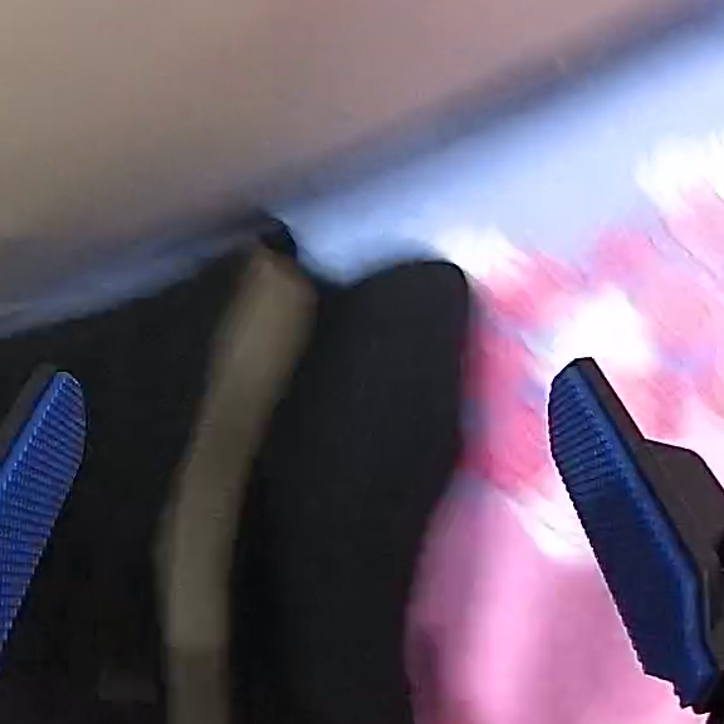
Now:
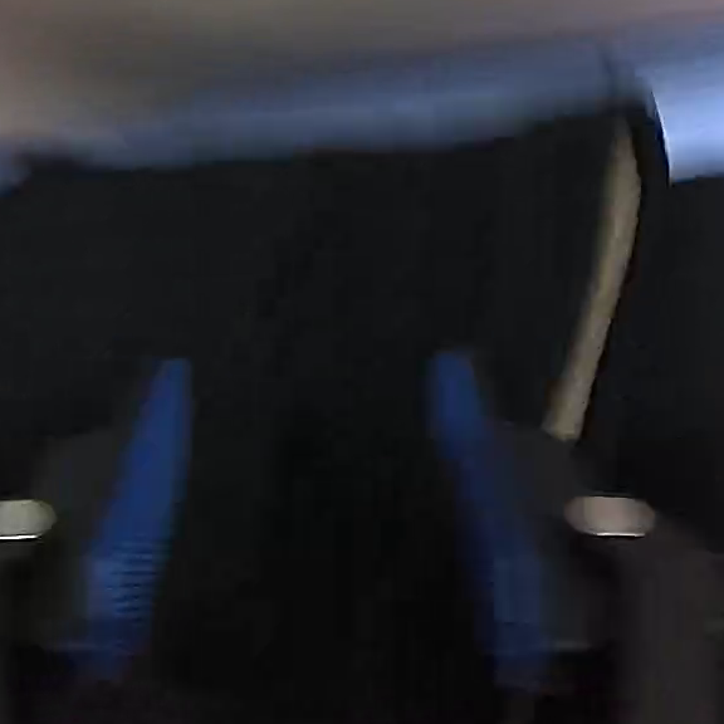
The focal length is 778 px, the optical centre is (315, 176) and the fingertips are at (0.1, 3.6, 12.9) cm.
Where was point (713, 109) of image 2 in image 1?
[402, 210]
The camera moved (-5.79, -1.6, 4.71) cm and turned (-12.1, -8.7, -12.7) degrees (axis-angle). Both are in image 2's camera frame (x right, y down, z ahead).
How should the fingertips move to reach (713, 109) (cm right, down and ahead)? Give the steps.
Match in image 1: (402, 210)
Lens distortion: too large to triangulate
Estimated depth ≈ 25.1 cm
Right of the camera ≈ 14.2 cm
Down from the camera ≈ -2.4 cm
Offset = (right, down, depth) - fingertips = (14.2, -2.4, 25.1) - (0.1, 3.6, 12.9) = (14.1, -6.0, 12.2) cm
Between the fingers? no
